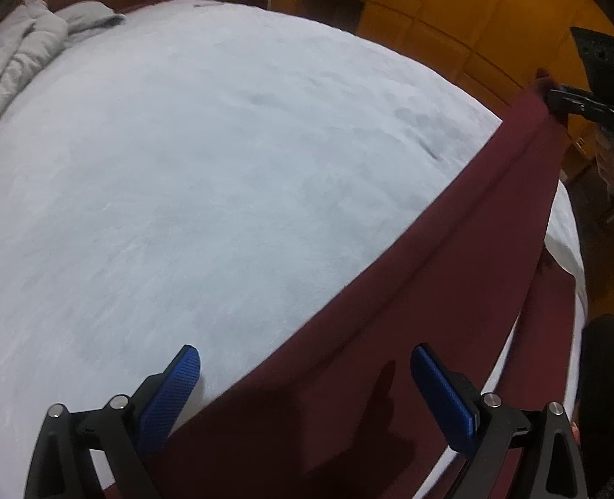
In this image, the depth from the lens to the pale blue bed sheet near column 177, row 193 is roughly 215 millimeters.
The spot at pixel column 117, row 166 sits 220 millimeters from the camera.
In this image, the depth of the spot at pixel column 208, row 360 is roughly 153 millimeters.
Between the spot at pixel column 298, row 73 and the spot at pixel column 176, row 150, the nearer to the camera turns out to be the spot at pixel column 176, row 150.
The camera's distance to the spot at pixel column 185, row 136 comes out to 257 millimeters.
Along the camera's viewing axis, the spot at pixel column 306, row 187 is 243 millimeters out.
